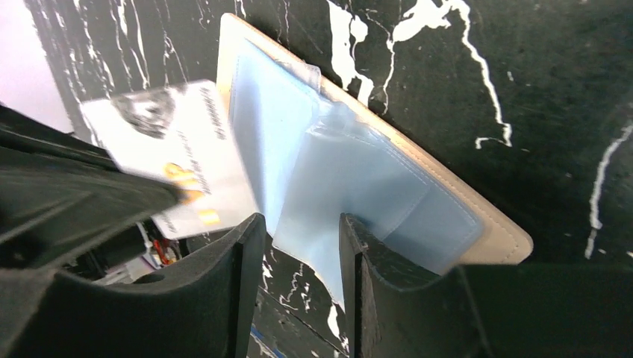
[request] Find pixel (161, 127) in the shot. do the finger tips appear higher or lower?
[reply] lower
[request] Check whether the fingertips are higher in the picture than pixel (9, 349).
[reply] yes
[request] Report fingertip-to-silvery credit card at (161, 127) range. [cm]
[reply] approx. 7.3 cm
